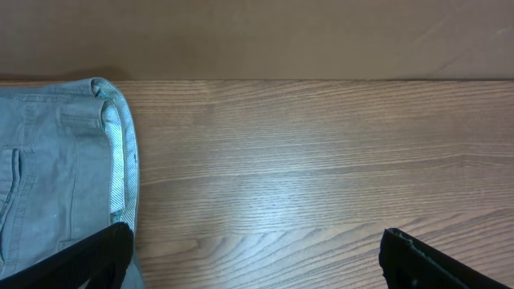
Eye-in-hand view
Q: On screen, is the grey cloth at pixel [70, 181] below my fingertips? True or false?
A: False
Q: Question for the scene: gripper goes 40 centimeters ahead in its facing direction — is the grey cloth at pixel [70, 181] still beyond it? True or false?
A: False
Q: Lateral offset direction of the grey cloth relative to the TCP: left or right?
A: Left
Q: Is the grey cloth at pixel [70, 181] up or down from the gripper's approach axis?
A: Down
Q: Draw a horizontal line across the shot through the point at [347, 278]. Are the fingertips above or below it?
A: Above
